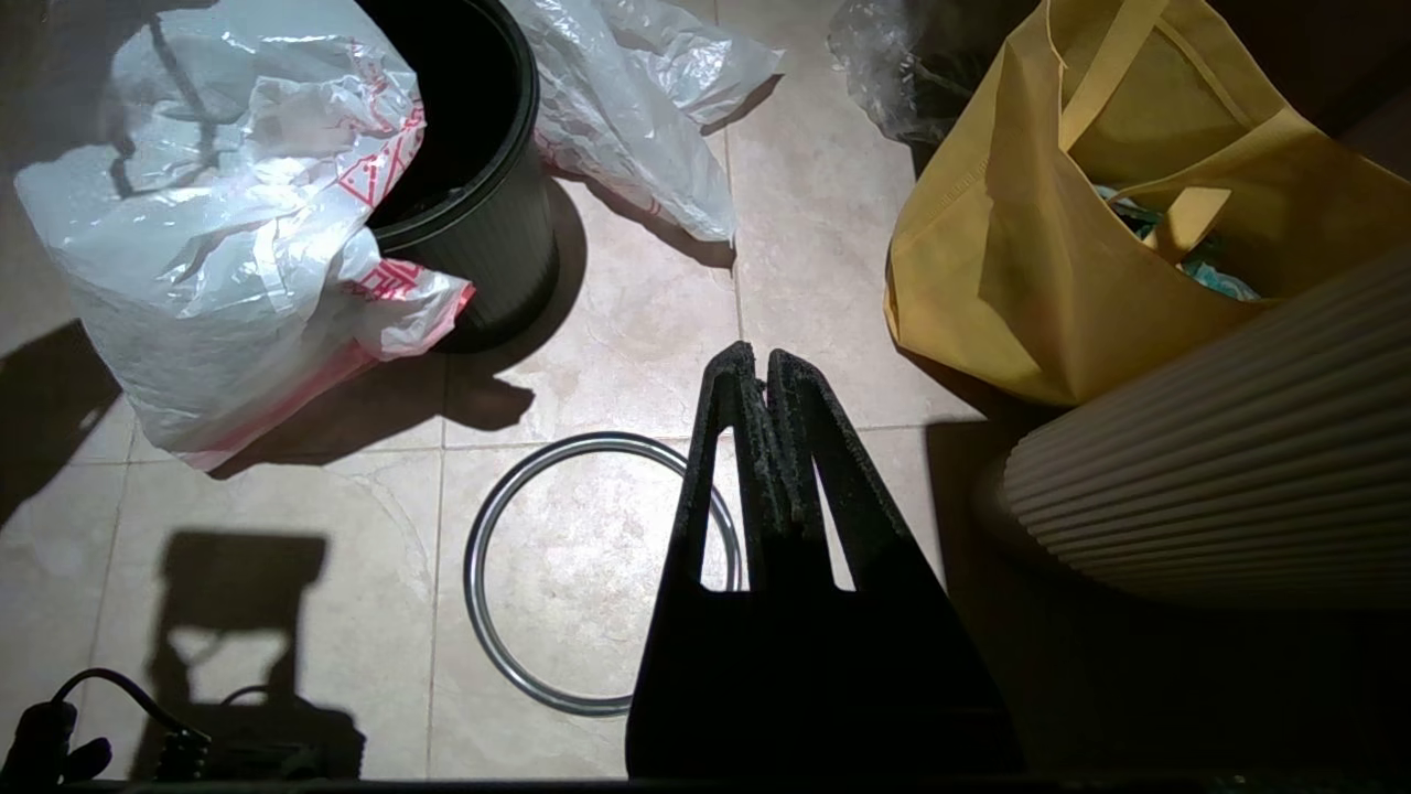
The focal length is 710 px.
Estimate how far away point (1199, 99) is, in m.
0.464
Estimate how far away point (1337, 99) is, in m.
0.666
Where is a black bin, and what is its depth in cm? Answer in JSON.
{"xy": [458, 222], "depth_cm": 47.8}
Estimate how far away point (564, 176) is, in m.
0.789
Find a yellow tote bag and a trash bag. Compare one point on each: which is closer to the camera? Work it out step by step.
Yellow tote bag: pixel (1129, 103), depth ≈ 49.8 cm
Trash bag: pixel (223, 114), depth ≈ 44.6 cm
Depths: 44.6 < 49.8
Closer: trash bag
